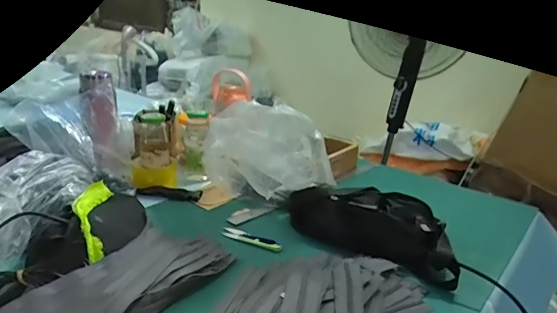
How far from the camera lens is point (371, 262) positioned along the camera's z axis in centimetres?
62.8

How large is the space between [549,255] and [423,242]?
581mm

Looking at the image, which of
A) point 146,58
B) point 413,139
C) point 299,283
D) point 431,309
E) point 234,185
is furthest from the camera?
point 146,58

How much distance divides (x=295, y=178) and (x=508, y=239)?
66.0cm

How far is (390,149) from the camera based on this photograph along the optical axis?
75.61 inches

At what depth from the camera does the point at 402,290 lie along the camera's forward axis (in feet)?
1.974

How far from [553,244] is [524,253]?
9.0 centimetres

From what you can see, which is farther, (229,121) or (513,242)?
(513,242)

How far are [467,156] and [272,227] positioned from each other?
1352 millimetres

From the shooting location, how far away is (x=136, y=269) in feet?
1.815

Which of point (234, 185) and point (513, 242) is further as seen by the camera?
point (513, 242)

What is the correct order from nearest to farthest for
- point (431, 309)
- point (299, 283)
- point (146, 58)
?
point (299, 283)
point (431, 309)
point (146, 58)

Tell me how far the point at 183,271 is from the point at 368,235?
305 millimetres

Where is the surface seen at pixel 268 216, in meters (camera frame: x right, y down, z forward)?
(-0.020, 0.118, 0.813)

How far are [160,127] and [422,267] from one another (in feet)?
1.948

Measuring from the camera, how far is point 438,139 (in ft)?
5.988

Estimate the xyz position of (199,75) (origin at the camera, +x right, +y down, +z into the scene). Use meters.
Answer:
(-0.484, -0.501, 2.573)

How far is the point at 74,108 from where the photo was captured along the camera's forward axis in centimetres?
84.7

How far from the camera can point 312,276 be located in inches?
21.22

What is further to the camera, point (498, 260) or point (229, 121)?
point (498, 260)

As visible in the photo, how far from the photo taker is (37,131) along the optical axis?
2.681ft

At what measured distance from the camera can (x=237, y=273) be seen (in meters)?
0.640

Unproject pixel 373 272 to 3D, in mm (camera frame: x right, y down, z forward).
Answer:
(137, 167, 601)
